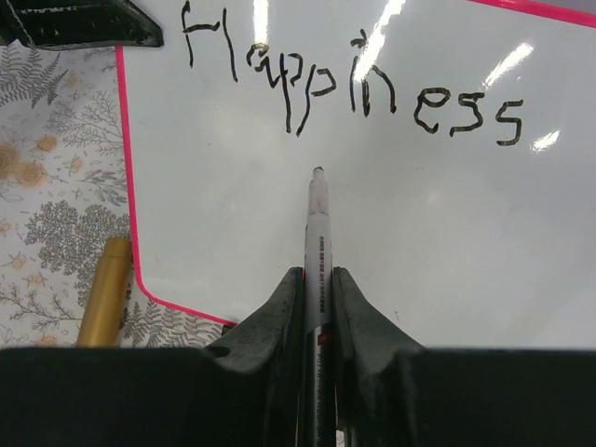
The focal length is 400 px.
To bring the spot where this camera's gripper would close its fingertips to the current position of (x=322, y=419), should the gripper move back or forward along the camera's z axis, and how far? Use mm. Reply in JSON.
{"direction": "back", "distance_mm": 53}

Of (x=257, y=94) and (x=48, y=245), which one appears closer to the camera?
(x=257, y=94)

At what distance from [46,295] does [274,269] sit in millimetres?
253

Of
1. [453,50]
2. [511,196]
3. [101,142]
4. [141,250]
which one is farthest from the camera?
[101,142]

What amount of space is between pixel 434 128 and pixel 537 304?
157mm

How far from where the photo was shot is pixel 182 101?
11.09 inches

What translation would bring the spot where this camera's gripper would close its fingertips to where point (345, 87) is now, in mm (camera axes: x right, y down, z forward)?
(22, -104, 99)

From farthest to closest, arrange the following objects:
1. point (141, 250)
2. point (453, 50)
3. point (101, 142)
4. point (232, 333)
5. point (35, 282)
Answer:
point (101, 142) → point (35, 282) → point (141, 250) → point (453, 50) → point (232, 333)

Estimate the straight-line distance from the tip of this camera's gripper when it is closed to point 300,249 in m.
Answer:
0.168

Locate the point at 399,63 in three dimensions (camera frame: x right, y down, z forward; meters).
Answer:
(0.059, -0.094, 0.233)

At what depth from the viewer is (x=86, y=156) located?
459 millimetres

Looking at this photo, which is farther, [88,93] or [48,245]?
[88,93]

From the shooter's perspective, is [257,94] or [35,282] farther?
[35,282]

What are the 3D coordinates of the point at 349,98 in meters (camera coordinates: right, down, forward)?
(0.033, -0.078, 0.250)

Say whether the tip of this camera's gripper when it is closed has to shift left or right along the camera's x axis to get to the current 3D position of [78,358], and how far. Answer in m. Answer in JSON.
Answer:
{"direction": "left", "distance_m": 0.026}

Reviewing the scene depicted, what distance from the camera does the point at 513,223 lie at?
262 millimetres

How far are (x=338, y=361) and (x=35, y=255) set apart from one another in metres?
0.437

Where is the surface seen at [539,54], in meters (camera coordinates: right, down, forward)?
(0.131, -0.092, 0.210)

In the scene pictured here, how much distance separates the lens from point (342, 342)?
84 millimetres

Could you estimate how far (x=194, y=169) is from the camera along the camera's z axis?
0.306m

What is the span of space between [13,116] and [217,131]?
337mm

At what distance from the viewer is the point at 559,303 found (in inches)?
11.12

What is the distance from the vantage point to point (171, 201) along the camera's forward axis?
12.88 inches

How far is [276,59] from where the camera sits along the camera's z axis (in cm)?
25.1

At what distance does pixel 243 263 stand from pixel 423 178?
0.533ft

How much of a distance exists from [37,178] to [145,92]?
251 mm

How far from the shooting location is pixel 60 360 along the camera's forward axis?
3.4 centimetres
